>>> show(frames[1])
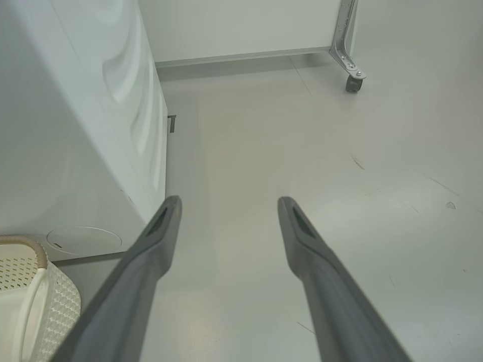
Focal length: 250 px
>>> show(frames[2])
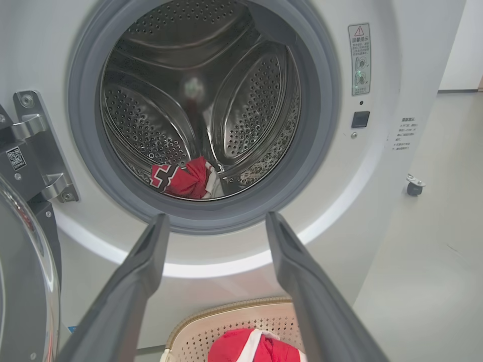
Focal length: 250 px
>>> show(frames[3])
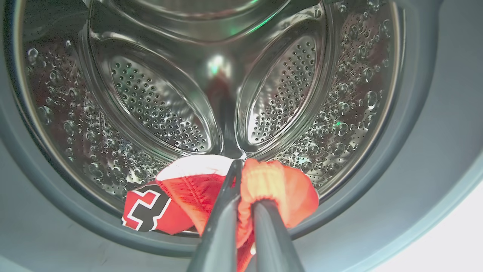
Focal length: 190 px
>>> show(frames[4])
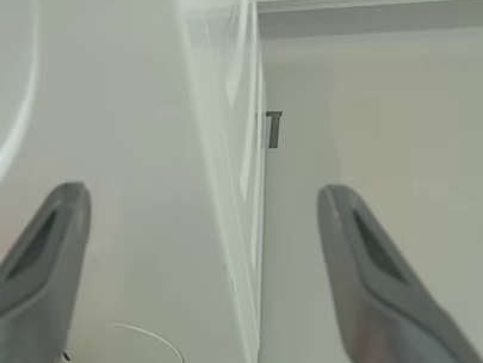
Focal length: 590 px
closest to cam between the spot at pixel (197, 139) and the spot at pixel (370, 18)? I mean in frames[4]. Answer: spot at pixel (197, 139)
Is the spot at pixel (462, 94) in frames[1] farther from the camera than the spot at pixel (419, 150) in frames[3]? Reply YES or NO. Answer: YES
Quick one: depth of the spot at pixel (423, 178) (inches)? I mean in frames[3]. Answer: 5.0
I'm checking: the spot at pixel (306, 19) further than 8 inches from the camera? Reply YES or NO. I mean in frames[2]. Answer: YES
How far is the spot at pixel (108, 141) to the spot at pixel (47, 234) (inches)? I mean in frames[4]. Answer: 8.7
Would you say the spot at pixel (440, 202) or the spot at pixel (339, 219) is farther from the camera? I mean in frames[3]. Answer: spot at pixel (339, 219)
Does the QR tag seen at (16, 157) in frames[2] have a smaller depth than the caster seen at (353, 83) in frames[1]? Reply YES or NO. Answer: YES
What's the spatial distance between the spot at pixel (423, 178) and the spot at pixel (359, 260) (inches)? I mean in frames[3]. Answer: 3.1
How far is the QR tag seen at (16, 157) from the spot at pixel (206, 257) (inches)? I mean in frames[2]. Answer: 10.5
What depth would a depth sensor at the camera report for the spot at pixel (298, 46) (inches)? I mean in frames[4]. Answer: 39.5
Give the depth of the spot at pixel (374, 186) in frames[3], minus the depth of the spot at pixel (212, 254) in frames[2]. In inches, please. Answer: -8.3
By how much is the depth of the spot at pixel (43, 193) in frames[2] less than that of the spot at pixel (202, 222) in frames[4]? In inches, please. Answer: 4.1
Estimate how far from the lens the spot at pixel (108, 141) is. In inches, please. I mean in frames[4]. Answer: 12.1
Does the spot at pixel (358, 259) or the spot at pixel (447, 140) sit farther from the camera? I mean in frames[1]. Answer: spot at pixel (447, 140)
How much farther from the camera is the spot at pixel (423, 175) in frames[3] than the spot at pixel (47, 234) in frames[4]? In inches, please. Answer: 1.4
